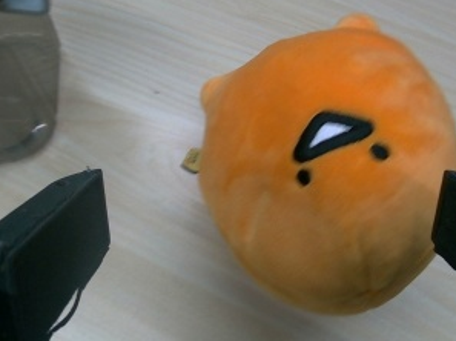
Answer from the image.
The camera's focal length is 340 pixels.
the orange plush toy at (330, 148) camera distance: 114 millimetres.
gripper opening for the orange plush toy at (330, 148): 106 millimetres.
